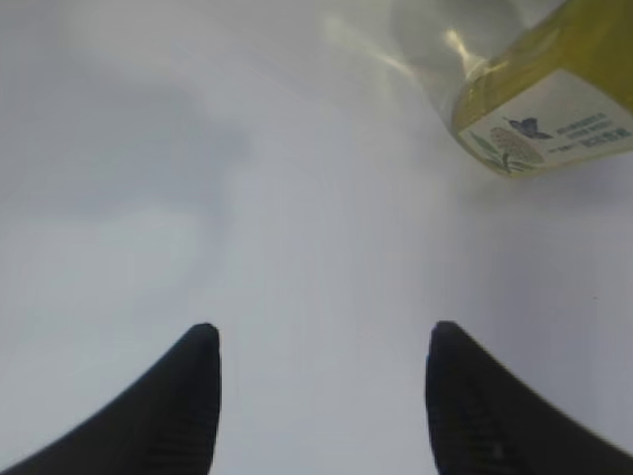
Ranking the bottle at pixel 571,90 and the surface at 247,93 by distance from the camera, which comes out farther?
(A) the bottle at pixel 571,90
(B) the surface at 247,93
B

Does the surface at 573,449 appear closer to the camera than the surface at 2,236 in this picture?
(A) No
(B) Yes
B

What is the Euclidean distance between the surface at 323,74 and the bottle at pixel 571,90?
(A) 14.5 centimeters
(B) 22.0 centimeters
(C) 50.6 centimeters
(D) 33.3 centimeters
A

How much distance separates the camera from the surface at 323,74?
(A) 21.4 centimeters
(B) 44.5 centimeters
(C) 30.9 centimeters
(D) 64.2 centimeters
C

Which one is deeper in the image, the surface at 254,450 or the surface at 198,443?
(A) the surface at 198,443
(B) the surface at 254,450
B

